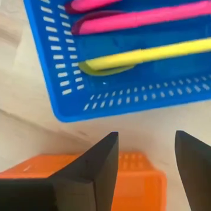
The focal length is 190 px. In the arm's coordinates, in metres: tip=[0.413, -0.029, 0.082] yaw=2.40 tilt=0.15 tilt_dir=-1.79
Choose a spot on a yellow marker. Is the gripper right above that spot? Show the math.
Yellow marker: at (167, 52)
Going straight down, the gripper lands at: (148, 104)
Error right in the image ~ 0.014 m
Error up in the image ~ 0.050 m
Image right, in the arm's axes = (cos(yaw), sin(yaw)) = (cos(2.40), sin(2.40)) = (-0.737, 0.675)
Image up, in the arm's axes = (-sin(yaw), cos(yaw)) = (-0.675, -0.737)
Move = error right * image right + error up * image up = 0.014 * (-0.737, 0.675) + 0.050 * (-0.675, -0.737) = (-0.044, -0.027) m
Goal = tip + move = (0.413, -0.029) + (-0.044, -0.027) = (0.369, -0.056) m
Length of the move = sqrt((-0.044)**2 + (-0.027)**2) = 0.052 m
Lined up (within 0.02 m)? 0.052 >= 0.02, so no
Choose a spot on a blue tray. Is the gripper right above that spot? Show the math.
Blue tray: at (149, 75)
Going straight down, the gripper lands at: (148, 104)
Error right in the image ~ 0.000 m
Error up in the image ~ 0.030 m
Image right, in the arm's axes = (cos(yaw), sin(yaw)) = (cos(2.40), sin(2.40)) = (-0.737, 0.675)
Image up, in the arm's axes = (-sin(yaw), cos(yaw)) = (-0.675, -0.737)
Move = error right * image right + error up * image up = 0.000 * (-0.737, 0.675) + 0.030 * (-0.675, -0.737) = (-0.020, -0.022) m
Goal = tip + move = (0.413, -0.029) + (-0.020, -0.022) = (0.393, -0.051) m
Length of the move = sqrt((-0.020)**2 + (-0.022)**2) = 0.030 m
Lined up (within 0.02 m)? 0.030 >= 0.02, so no
